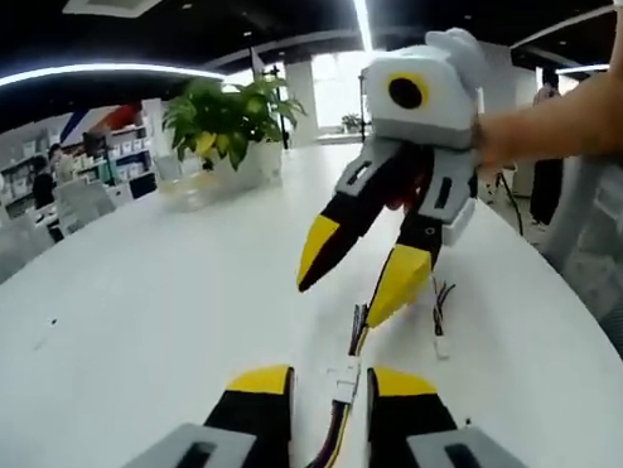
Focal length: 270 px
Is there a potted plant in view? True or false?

True

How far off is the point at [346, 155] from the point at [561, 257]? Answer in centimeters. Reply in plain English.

The direct distance between the point at [561, 257] and the point at [346, 155] works out to 102.0 centimetres.

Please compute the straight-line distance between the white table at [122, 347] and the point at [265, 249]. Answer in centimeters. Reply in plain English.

The estimated distance from the point at [265, 249] to the white table at [122, 347] is 21.3 centimetres.

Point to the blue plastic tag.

There isn't a blue plastic tag in this view.

